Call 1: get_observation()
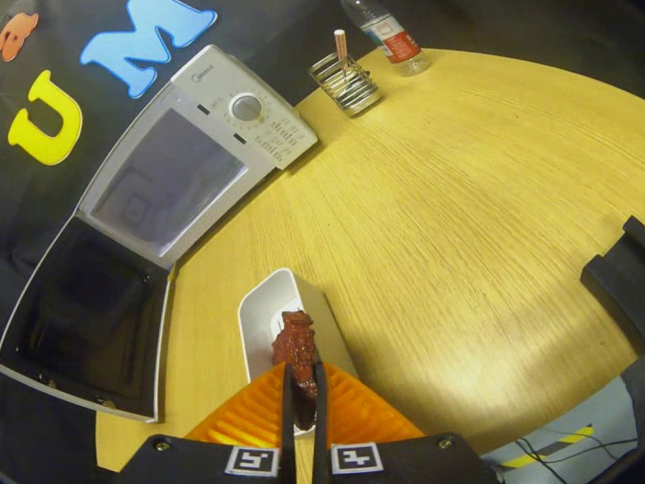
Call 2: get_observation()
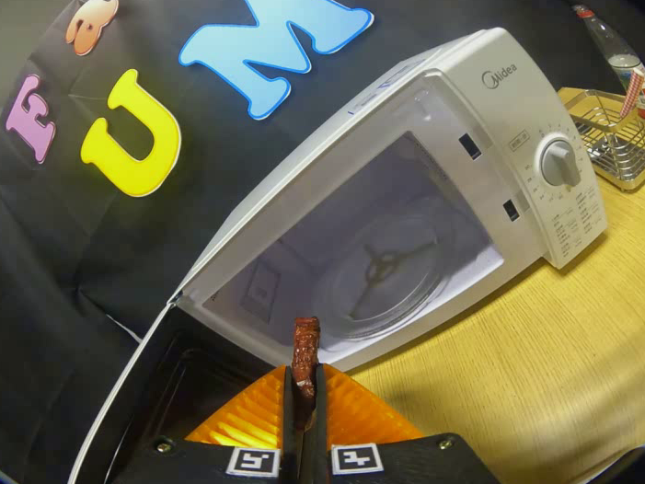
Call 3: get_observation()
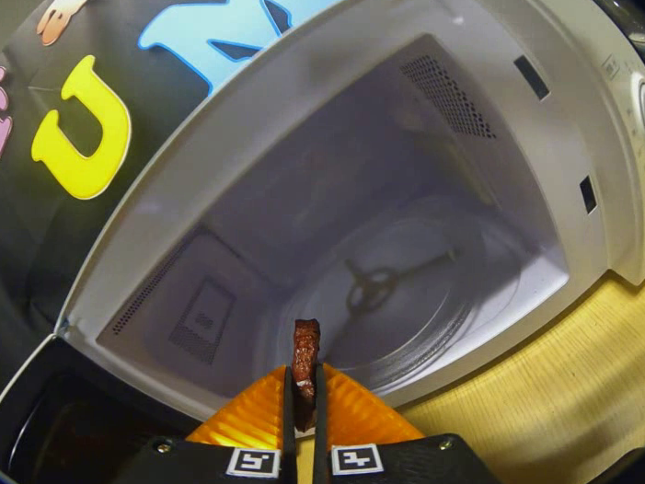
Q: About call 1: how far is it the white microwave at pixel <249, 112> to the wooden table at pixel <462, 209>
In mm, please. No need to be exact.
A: The straight-line distance between the white microwave at pixel <249, 112> and the wooden table at pixel <462, 209> is 299 mm.
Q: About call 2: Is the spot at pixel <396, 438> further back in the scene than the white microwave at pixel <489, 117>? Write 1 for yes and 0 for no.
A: 0
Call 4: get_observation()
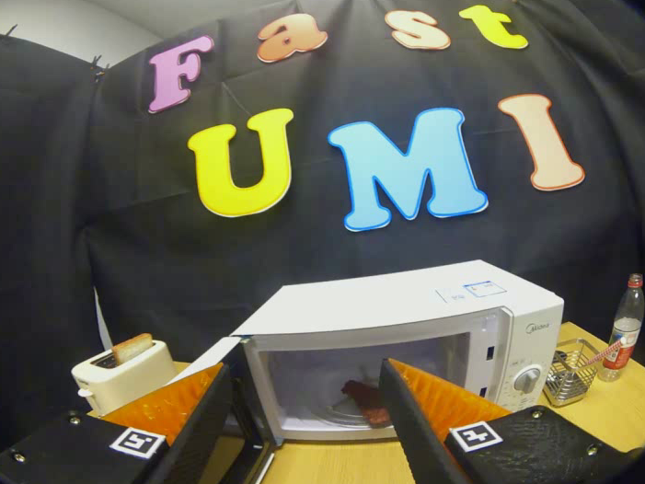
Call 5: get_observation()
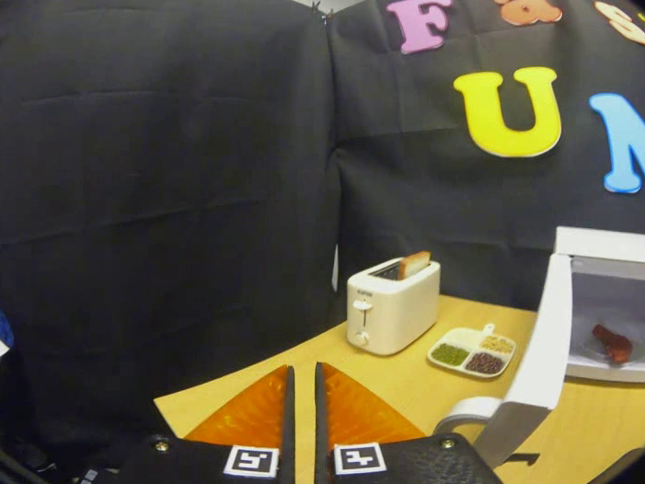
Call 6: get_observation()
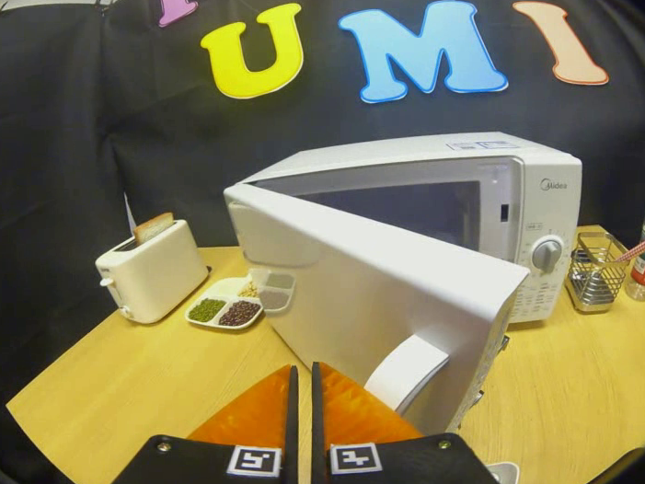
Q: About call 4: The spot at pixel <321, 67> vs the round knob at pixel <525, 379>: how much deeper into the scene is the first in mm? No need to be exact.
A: Along the viewing axis, the spot at pixel <321, 67> lies beyond the round knob at pixel <525, 379> by 461 mm.
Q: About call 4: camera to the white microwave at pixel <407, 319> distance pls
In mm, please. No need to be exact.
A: Relative to the camera, the white microwave at pixel <407, 319> sits at a depth of 297 mm.
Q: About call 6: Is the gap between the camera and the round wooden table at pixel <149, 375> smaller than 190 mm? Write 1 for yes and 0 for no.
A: 0
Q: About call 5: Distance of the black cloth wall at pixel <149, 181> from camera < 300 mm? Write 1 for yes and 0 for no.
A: 0
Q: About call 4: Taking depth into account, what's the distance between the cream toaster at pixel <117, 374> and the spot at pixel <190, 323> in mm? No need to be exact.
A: Measured point to point, the cream toaster at pixel <117, 374> and the spot at pixel <190, 323> are 398 mm apart.
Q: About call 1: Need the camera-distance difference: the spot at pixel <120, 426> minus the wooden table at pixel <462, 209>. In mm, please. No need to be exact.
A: The spot at pixel <120, 426> is more remote from the camera than the wooden table at pixel <462, 209> by 134 mm.
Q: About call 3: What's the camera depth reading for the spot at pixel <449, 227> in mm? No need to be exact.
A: The distance from the camera to the spot at pixel <449, 227> comes out to 258 mm.
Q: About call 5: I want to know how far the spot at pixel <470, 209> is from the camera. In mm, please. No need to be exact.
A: The estimated depth of the spot at pixel <470, 209> from the camera is 769 mm.
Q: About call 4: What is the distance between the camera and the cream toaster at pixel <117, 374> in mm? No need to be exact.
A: Looking through the camera, the cream toaster at pixel <117, 374> is about 366 mm away.
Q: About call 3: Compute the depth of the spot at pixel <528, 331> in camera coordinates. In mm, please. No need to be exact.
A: As far as I can tell, the spot at pixel <528, 331> is 157 mm from the camera.
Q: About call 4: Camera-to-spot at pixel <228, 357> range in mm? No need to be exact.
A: The range from the camera to the spot at pixel <228, 357> is 279 mm.
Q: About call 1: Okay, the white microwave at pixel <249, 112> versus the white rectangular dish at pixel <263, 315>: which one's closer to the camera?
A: Between the white microwave at pixel <249, 112> and the white rectangular dish at pixel <263, 315>, the one more in the foreground is the white rectangular dish.
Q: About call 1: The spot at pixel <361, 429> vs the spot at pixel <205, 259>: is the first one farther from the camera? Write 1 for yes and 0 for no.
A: 0
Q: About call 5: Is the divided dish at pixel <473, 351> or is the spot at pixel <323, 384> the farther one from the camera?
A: Of the divided dish at pixel <473, 351> and the spot at pixel <323, 384>, the more remote from the camera is the divided dish at pixel <473, 351>.
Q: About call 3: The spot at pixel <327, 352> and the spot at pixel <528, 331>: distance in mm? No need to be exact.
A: The direct distance between the spot at pixel <327, 352> and the spot at pixel <528, 331> works out to 167 mm.
